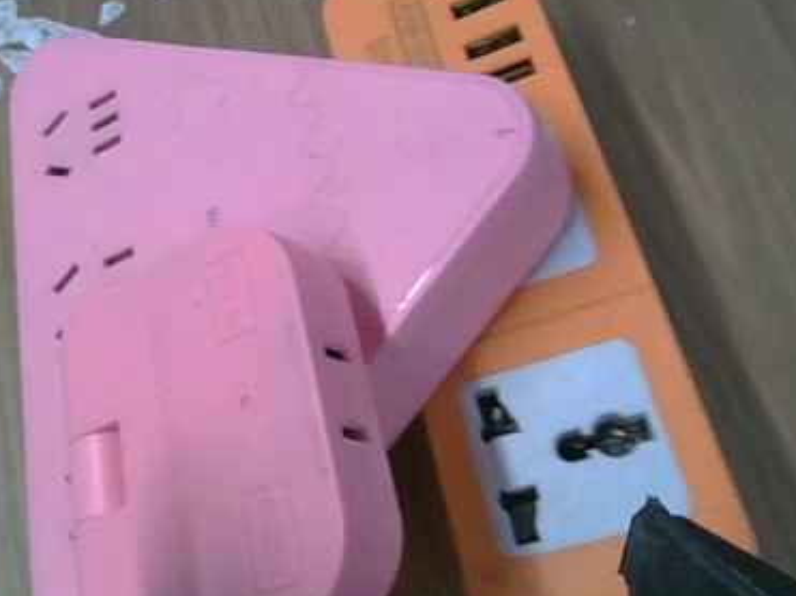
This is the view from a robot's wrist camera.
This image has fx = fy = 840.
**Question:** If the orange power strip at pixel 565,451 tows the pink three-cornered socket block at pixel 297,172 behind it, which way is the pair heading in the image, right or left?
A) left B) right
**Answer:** B

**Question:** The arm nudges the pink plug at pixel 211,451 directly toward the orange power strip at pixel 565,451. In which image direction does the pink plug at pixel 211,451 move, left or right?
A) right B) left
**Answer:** A

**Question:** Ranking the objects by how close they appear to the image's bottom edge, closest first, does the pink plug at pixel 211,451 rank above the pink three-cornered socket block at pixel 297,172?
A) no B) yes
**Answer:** B

